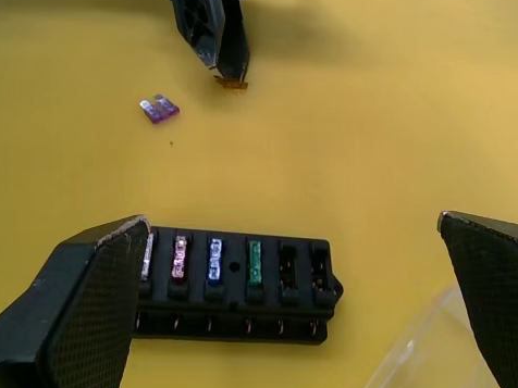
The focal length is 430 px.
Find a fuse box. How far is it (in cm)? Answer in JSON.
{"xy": [229, 290], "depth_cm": 17.7}
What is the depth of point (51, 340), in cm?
5.8
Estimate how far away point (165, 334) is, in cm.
18.0
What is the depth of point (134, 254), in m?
0.094
